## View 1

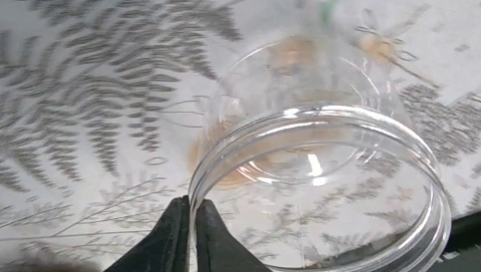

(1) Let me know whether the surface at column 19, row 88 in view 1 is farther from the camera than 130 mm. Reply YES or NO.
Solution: YES.
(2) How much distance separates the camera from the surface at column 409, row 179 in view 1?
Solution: ~247 mm.
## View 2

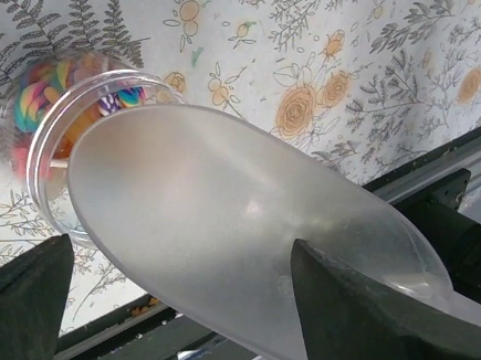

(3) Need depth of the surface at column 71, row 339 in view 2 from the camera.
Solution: ~320 mm.
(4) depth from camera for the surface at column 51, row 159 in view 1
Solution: ~186 mm.
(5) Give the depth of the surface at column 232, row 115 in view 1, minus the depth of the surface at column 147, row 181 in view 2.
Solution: 52 mm.
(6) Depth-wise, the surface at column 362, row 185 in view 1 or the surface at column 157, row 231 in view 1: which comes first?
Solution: The surface at column 157, row 231 in view 1.
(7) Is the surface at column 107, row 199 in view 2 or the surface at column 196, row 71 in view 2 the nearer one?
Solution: The surface at column 107, row 199 in view 2.
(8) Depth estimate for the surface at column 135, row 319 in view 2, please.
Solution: ~360 mm.
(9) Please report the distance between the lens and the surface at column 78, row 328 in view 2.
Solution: ~320 mm.
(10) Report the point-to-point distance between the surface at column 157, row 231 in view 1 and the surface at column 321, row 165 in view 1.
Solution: ~136 mm.
